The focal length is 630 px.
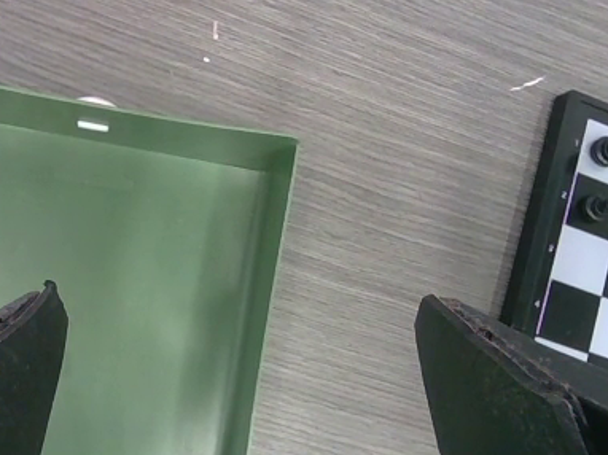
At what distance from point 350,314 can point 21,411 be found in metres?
0.234

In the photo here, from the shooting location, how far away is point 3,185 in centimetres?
30.1

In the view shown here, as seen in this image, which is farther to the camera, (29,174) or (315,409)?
(315,409)

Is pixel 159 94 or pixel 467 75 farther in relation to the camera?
pixel 467 75

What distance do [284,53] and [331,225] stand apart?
9.8cm

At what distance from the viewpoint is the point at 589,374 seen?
0.097 m

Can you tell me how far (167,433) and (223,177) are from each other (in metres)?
0.134

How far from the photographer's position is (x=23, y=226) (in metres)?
0.301

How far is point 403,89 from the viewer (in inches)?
14.15

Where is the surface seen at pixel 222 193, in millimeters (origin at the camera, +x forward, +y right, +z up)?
(327, -43, 18)

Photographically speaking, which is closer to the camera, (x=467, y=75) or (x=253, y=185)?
(x=253, y=185)

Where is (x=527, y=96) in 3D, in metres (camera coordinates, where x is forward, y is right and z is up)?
(0.378, 0.130, 0.077)

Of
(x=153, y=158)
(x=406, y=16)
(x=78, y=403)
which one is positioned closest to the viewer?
(x=78, y=403)

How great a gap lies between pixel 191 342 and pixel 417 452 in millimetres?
134

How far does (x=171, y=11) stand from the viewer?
33.3 cm

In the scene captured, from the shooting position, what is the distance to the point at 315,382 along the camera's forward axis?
1.074 feet

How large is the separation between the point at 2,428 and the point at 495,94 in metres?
0.332

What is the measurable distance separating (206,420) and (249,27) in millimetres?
210

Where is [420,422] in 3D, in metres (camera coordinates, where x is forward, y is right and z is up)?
(0.338, 0.062, -0.105)

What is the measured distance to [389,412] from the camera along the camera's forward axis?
13.17 inches

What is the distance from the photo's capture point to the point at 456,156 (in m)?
0.362

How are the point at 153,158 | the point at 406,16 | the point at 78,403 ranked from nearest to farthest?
the point at 78,403 → the point at 153,158 → the point at 406,16

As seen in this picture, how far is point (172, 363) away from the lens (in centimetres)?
31.0
